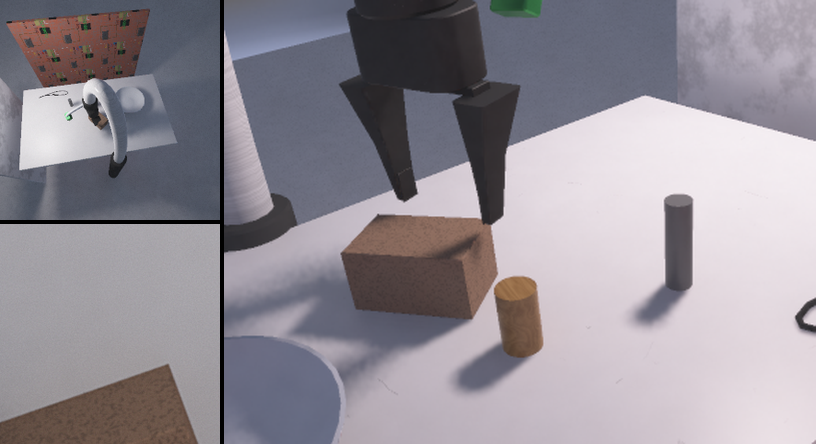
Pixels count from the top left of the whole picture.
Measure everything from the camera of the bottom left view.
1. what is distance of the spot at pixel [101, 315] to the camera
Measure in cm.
20.2
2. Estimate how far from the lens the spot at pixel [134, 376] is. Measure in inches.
8.3
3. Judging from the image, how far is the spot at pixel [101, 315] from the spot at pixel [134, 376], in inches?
1.4
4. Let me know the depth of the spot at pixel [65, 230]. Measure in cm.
18.8
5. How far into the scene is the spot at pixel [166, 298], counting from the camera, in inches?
7.8
